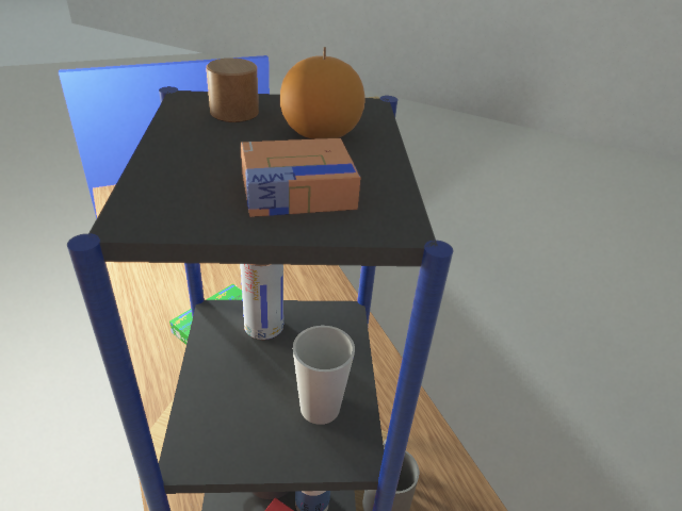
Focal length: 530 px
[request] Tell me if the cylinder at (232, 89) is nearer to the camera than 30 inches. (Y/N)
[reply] Y
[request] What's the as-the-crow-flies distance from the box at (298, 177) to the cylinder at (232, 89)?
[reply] 6.6 inches
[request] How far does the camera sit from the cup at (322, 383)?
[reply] 21.9 inches
